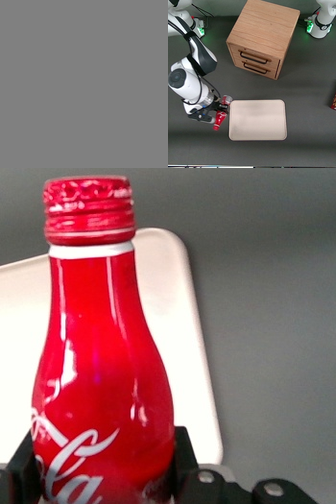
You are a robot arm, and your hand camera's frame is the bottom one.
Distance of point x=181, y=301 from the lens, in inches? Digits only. 16
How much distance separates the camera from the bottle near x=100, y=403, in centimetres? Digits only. 11
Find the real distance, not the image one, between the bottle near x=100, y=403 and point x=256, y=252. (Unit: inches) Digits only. 13
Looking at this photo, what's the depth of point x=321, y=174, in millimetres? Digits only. 377
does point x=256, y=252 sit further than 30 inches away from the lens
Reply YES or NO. NO.
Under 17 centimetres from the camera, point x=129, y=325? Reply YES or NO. YES.
